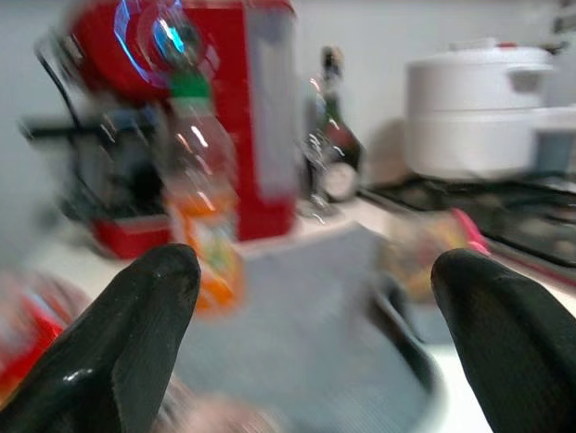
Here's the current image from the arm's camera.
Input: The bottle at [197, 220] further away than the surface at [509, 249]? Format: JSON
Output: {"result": false}
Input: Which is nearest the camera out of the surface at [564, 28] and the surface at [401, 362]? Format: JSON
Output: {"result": "surface at [401, 362]"}
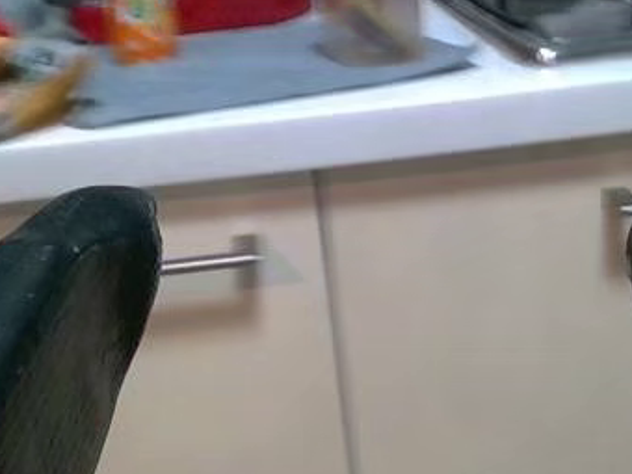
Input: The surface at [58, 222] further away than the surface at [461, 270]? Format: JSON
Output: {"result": false}
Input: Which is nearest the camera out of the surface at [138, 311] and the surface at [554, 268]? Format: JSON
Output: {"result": "surface at [138, 311]"}
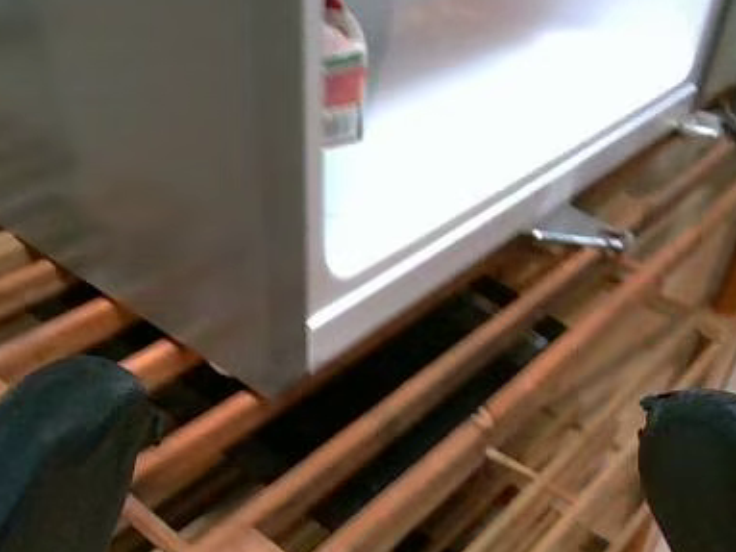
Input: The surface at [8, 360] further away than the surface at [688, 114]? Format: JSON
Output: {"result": false}
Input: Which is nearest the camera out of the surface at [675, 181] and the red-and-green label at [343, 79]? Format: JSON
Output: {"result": "red-and-green label at [343, 79]"}
